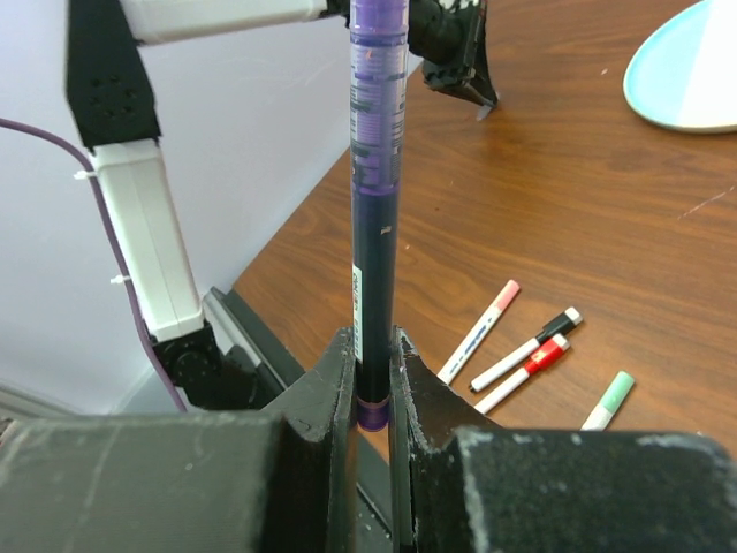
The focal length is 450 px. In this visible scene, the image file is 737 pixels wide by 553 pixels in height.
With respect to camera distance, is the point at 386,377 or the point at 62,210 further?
the point at 62,210

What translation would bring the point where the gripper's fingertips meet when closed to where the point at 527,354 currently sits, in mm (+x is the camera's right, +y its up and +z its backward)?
(128, -42, -231)

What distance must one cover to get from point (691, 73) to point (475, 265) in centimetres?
28.2

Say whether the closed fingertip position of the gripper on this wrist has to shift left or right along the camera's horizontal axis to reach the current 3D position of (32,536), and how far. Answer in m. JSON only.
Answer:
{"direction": "left", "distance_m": 0.021}

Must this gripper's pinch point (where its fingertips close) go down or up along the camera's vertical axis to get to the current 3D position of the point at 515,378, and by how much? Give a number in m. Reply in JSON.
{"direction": "down", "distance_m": 0.060}

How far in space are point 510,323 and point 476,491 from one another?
1.316ft

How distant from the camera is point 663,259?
0.363 meters

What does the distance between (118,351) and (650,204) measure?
778 millimetres

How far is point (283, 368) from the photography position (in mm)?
573

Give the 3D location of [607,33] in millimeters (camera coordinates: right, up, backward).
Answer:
(289, 314, -563)

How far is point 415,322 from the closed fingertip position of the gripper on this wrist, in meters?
0.338

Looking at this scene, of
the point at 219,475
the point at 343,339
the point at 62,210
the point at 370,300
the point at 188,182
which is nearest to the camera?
the point at 219,475

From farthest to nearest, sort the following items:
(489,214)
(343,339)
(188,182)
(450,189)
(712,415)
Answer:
1. (188,182)
2. (450,189)
3. (489,214)
4. (712,415)
5. (343,339)

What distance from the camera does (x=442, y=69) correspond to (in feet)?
1.821

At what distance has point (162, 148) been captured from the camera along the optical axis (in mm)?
671

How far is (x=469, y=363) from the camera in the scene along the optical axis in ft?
1.365

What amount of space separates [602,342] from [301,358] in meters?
0.346

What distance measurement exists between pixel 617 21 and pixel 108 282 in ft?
2.644

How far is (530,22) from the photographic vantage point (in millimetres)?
686

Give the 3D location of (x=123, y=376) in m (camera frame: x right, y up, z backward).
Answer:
(-0.433, -0.157, -0.765)

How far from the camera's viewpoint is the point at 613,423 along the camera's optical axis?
31.9cm

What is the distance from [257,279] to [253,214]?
0.401 feet

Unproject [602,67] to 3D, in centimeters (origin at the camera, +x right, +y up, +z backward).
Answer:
(26.8, 25.8, -53.4)

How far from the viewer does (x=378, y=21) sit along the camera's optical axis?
0.233 ft

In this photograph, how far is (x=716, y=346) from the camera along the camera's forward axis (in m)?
0.308

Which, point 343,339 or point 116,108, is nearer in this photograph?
point 343,339
